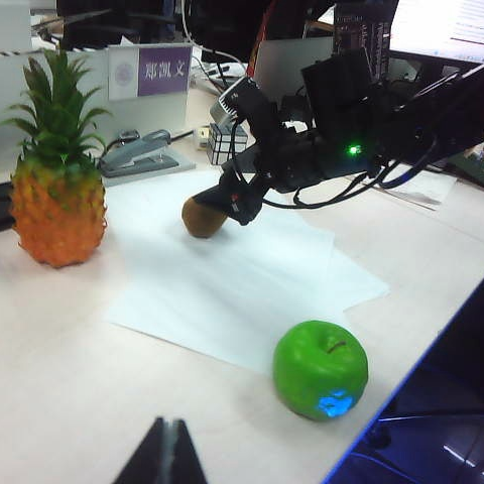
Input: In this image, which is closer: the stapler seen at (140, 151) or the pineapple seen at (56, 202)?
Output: the pineapple
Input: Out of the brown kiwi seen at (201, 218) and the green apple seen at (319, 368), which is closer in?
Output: the green apple
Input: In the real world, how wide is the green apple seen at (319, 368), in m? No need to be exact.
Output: 0.08 m
